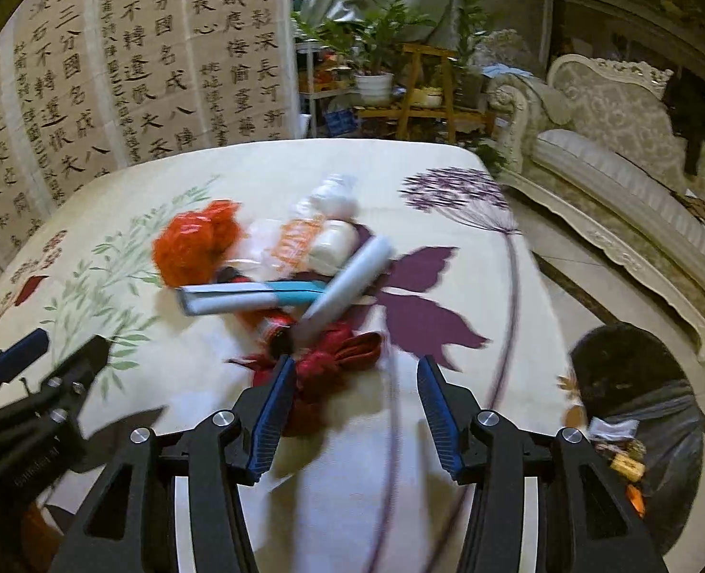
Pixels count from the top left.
Q: Assess if pixel (341,268) is at a larger distance from the camera than pixel (238,348). True or false?
A: true
Q: Of the two, pixel (451,105) and pixel (213,331), which is closest to the camera?
A: Pixel (213,331) is nearer.
Q: Is pixel (213,186) less than 15cm away from where the picture was taken? True or false?
A: false
Q: i need the depth for pixel (574,241)
In cm, please. Roughly is fine.
A: It's roughly 119cm from the lens.
Q: Give me the direct distance from pixel (213,331) to pixel (423,223). In cm, please. Roughly is fine.
A: Straight line: 17cm.
Q: What distance is pixel (423,223) from the camera at? In cm, please. Roughly is fine.
A: Pixel (423,223) sits about 23cm away.
